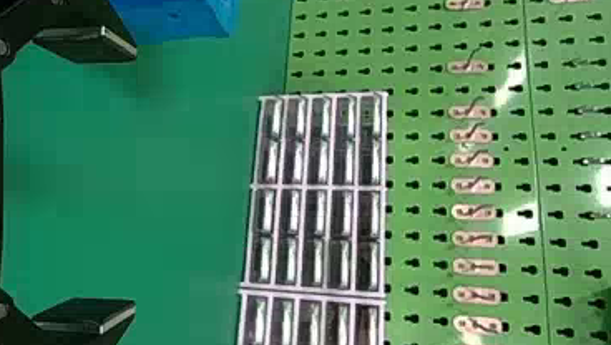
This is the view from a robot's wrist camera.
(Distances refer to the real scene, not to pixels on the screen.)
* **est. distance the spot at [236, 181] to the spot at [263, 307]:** 19.9 cm
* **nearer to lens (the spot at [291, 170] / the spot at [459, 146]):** the spot at [291, 170]
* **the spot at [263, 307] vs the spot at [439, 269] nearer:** the spot at [263, 307]
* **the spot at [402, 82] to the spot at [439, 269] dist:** 38.6 cm
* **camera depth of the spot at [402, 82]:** 75.8 cm
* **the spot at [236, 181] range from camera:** 55.1 cm
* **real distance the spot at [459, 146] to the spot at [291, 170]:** 34.3 cm
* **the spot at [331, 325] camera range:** 52.5 cm
